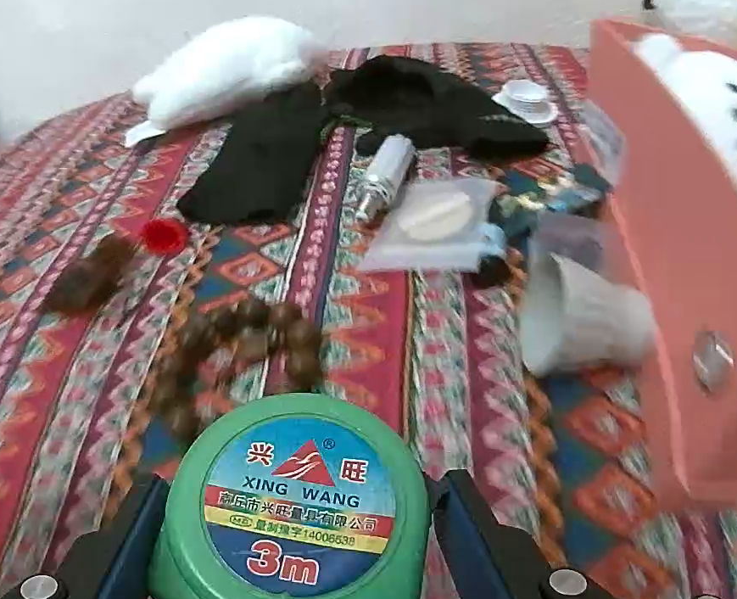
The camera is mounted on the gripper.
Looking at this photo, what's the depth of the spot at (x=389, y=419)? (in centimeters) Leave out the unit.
25.8
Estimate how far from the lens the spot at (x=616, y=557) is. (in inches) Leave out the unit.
7.8
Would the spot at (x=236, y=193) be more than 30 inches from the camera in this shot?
no
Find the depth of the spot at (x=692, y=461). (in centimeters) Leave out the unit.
18.7
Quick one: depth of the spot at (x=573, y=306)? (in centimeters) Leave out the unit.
23.6
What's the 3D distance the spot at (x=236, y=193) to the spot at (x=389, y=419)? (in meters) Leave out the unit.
0.229
